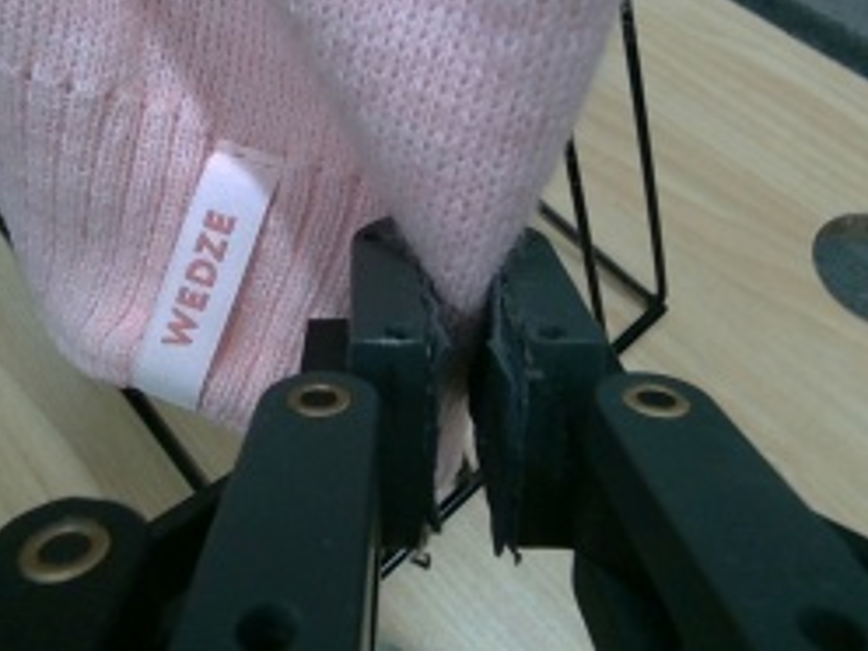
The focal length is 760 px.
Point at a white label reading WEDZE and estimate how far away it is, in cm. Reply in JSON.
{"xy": [225, 215], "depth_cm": 12.4}
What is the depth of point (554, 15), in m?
0.08
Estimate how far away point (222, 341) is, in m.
0.14
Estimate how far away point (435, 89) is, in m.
0.08
